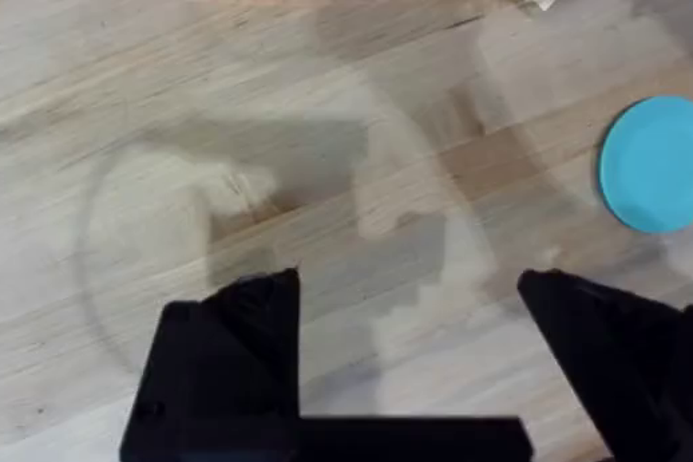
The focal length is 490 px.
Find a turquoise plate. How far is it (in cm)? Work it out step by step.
Location: (661, 153)
Edges: (661, 97), (661, 232)
Apparent size = 232 − 97 = 135 px
Real size ≈ 11.4 cm
Distance from the camera = focal length × real size / apparent size = 490 × 11.4 / 135 = 41.4 cm
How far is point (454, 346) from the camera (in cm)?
41.7
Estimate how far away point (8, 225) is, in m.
0.366
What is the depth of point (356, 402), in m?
0.413
